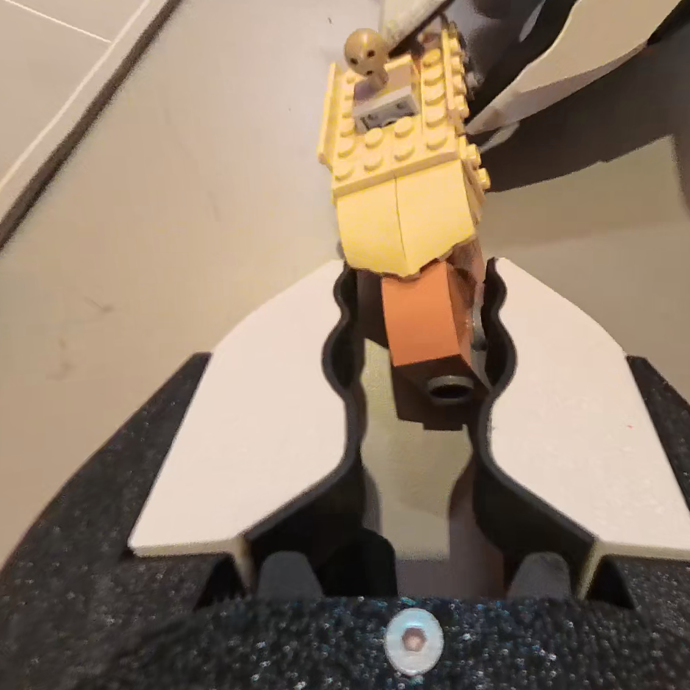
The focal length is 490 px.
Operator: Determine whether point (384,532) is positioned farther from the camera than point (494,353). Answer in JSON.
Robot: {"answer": true}
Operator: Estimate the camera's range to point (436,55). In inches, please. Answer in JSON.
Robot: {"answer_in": 4.8}
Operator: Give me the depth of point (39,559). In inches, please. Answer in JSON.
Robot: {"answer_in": 2.7}
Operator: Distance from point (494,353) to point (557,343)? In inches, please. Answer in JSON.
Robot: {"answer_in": 0.5}
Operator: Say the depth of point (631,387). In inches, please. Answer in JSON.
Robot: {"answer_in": 3.1}
